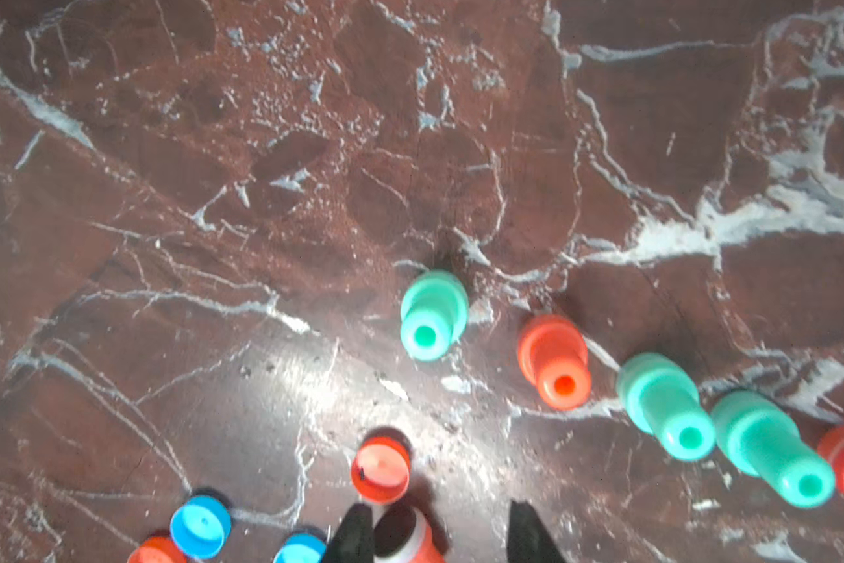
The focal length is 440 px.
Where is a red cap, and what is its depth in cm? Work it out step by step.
Location: (549, 343)
Opposite edges: (548, 315), (559, 409)
Size in the image = sqrt((559 - 548)**2 + (409 - 315)**2) = 95 px
True size ~ 3.5 cm
Depth = focal length * true size / size in the image = 440 * 3.5 / 95 = 16.2 cm
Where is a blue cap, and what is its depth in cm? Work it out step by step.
Location: (198, 521)
Opposite edges: (180, 549), (223, 505)
Size in the image = sqrt((223 - 180)**2 + (549 - 505)**2) = 62 px
True size ~ 3.1 cm
Depth = focal length * true size / size in the image = 440 * 3.1 / 62 = 22.0 cm
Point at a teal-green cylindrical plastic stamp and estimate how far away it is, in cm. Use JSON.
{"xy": [657, 389], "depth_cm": 16.0}
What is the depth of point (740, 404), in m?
0.172
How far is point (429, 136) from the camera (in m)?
0.172
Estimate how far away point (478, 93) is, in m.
0.167
